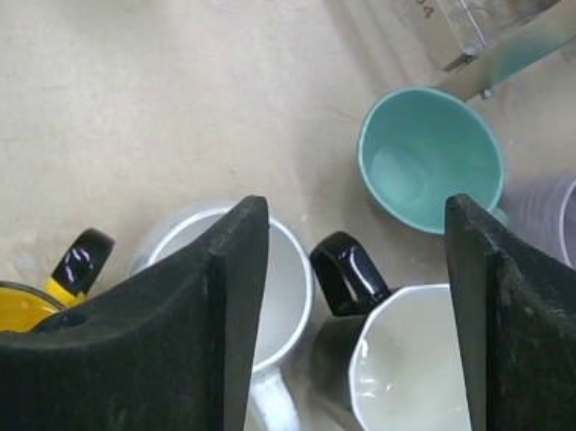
To avoid the teal cup, the gripper should sidestep left.
The vertical direction in the picture that takes the teal cup to the black handle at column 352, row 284 is down.
